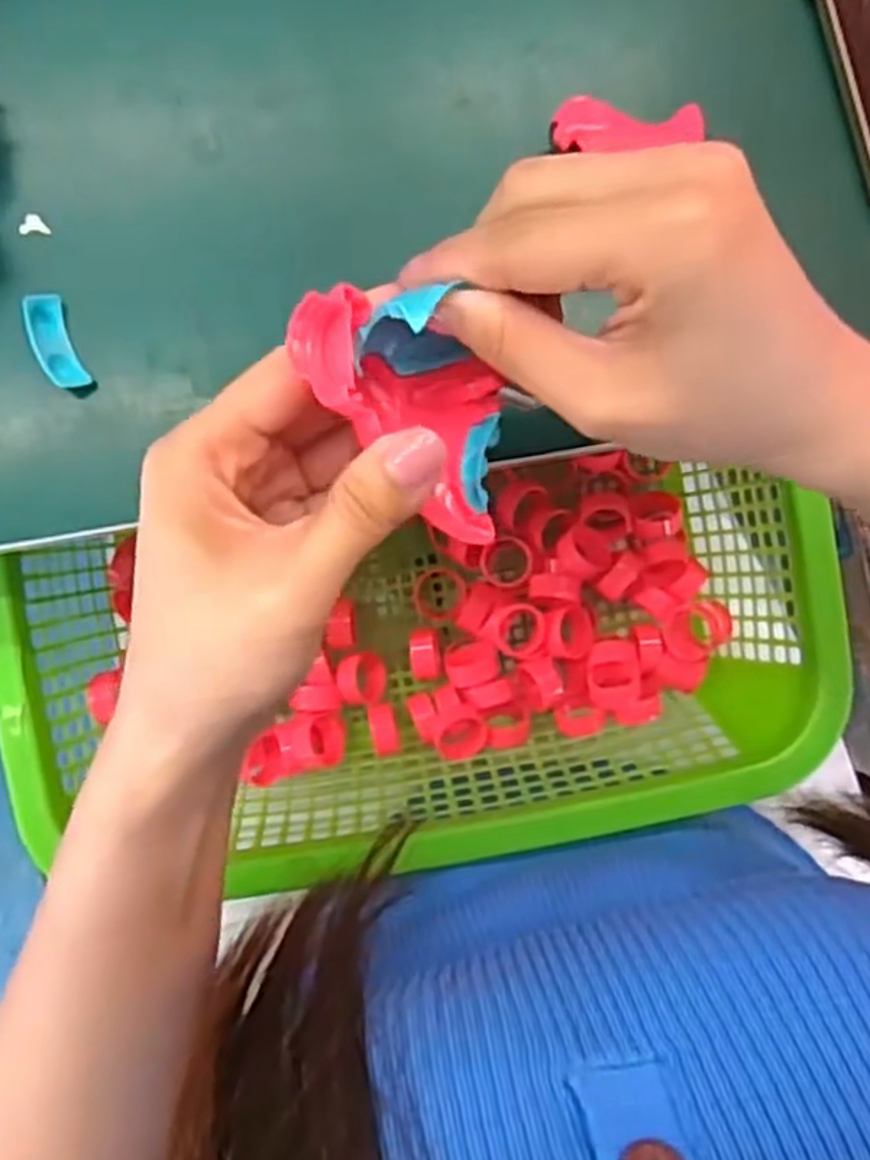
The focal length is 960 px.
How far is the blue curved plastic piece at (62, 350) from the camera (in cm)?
33.0
